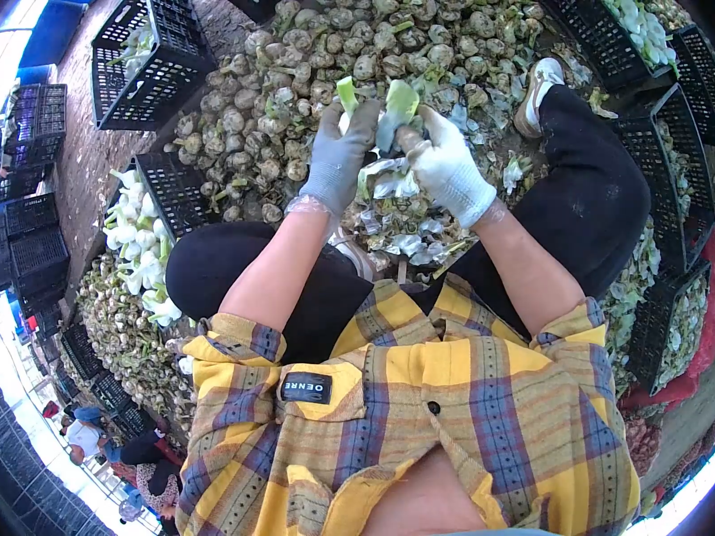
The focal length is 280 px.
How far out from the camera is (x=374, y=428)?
0.626 feet

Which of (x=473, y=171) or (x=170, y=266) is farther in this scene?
(x=170, y=266)

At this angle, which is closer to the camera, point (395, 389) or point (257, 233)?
point (395, 389)

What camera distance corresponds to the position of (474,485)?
123mm

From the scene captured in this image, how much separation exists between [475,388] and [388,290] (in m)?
0.210

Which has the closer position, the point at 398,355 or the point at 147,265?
the point at 398,355

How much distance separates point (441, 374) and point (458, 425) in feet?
0.167

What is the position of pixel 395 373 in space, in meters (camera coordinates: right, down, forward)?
(0.034, 0.092, 0.225)

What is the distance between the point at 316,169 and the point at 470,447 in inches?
11.43

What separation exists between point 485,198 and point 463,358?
0.151 metres

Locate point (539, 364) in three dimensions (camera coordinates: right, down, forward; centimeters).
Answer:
(15.8, 8.4, 19.0)

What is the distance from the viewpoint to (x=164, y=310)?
1.949ft

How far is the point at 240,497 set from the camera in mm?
133

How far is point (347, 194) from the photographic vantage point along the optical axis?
285 mm

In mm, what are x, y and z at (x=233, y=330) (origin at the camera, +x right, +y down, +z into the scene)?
(-125, 64, 255)

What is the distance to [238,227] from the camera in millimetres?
297

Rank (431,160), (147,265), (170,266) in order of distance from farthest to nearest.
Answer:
(147,265) > (170,266) > (431,160)

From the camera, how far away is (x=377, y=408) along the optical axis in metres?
0.203

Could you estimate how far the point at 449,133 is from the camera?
0.761ft

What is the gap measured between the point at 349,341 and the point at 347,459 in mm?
187

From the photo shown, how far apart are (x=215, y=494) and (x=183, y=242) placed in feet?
0.916

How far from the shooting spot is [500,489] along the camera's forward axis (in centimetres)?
12.3

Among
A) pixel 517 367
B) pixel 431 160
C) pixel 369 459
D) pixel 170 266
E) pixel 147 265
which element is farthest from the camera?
pixel 147 265
